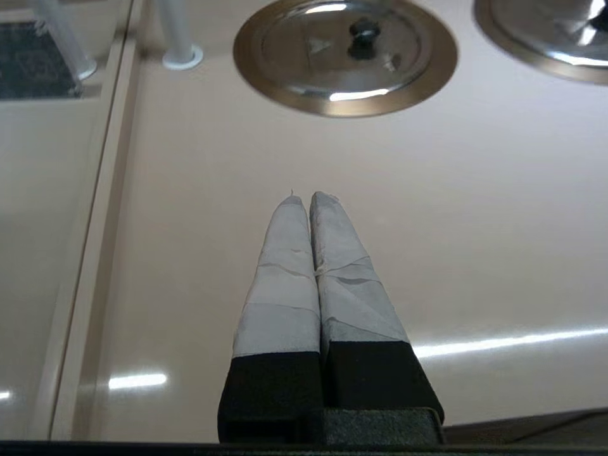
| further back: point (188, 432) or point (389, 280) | point (389, 280) |
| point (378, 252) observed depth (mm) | 409 |
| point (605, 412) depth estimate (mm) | 328 |
